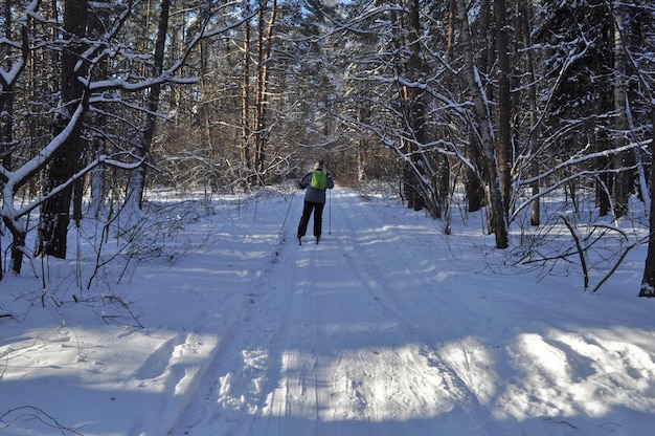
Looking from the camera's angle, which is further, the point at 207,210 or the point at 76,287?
the point at 207,210

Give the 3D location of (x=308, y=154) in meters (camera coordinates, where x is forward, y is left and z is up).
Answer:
(30.00, 1.47, 4.81)

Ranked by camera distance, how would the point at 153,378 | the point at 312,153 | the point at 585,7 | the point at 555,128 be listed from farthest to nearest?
the point at 312,153
the point at 555,128
the point at 585,7
the point at 153,378

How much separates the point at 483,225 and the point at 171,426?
8.91 m

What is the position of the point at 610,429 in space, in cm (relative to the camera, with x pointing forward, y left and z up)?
(250, -179, -133)

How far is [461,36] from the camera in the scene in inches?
293

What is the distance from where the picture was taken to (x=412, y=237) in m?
8.56

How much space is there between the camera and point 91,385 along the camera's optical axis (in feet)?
9.23

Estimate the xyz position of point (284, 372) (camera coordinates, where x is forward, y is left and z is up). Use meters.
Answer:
(3.34, 0.37, -1.31)

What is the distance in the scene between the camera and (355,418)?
109 inches

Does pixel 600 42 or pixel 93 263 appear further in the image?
pixel 600 42

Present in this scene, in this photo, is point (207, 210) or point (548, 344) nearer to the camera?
point (548, 344)

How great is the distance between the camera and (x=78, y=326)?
12.1ft

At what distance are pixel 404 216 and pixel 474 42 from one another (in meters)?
6.42

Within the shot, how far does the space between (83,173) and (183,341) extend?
2.24 metres

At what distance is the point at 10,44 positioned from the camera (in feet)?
14.2

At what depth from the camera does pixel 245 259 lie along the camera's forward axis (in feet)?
23.0

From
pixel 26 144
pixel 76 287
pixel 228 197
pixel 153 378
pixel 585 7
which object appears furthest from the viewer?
pixel 228 197

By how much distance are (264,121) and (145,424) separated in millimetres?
20909

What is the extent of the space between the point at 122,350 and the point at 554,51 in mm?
15560

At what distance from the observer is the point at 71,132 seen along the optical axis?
456cm

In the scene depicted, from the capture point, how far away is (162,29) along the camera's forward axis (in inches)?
453

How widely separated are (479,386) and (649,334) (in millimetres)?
1601
